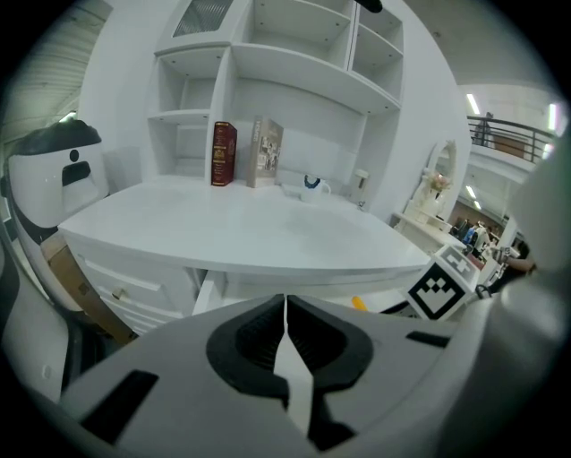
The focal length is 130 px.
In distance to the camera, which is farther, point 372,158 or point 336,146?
point 336,146

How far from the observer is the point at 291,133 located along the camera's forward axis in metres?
0.59

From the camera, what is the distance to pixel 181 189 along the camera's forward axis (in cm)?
35.3

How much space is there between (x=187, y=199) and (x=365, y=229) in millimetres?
506

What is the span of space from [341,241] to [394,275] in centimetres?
30.0

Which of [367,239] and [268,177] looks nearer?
[367,239]

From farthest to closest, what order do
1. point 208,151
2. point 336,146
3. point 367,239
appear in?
point 336,146
point 208,151
point 367,239

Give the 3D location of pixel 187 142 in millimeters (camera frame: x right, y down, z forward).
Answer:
(-487, -433, 513)

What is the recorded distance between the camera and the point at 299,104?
521 mm

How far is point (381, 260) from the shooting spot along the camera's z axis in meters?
0.23

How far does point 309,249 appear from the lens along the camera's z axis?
0.22 meters

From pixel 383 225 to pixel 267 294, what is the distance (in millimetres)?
493

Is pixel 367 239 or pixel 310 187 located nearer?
pixel 367 239

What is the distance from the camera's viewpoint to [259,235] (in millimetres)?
226

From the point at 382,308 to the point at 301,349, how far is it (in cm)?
32.4

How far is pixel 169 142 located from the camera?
440 mm

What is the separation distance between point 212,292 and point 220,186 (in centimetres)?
39.3

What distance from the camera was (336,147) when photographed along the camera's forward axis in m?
0.65

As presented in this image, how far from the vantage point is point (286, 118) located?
0.55 meters

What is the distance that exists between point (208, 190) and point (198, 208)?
0.16 m

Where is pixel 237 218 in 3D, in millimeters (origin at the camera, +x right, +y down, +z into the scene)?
(-97, -22, 264)

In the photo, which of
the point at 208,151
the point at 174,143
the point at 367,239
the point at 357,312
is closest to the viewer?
the point at 357,312

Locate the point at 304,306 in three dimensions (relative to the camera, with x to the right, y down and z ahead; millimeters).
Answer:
(13, 54, 85)
